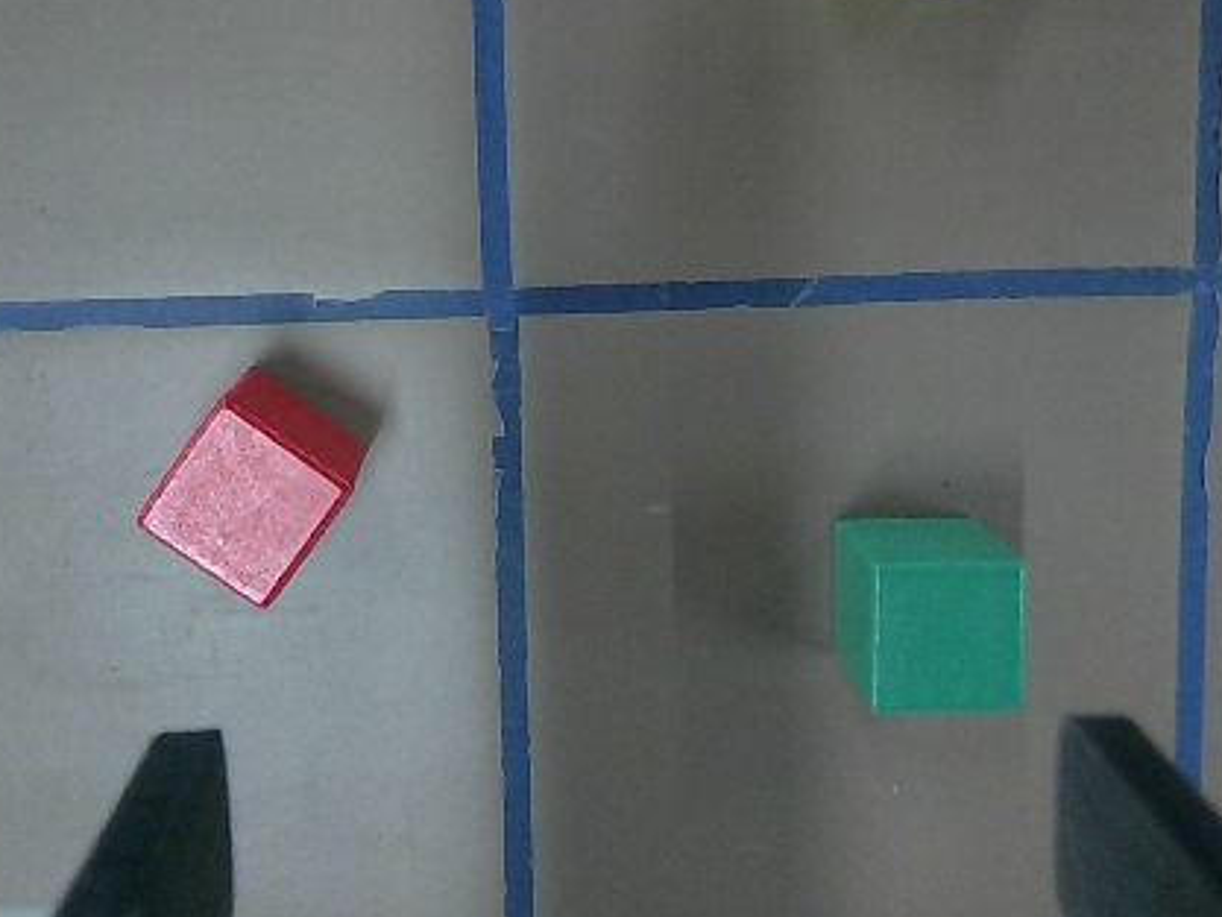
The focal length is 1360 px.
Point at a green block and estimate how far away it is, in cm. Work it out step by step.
Position in the image: (933, 590)
Edge pixels: (930, 520), (930, 710)
Span in pixels = 710 − 520 = 190 px
True span ≈ 6.2 cm
Distance = focal length × true span / span in pixels = 1360 × 6.2 / 190 = 44.4 cm
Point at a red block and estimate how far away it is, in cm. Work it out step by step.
Position in the image: (268, 467)
Edge pixels: (199, 568), (312, 407)
Span in pixels = √((312 − 199)² + (568 − 407)²) = 197 px
True span ≈ 6.3 cm
Distance = focal length × true span / span in pixels = 1360 × 6.3 / 197 = 43.5 cm
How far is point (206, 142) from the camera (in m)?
0.45
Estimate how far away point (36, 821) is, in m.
0.47
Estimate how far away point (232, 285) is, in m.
0.46
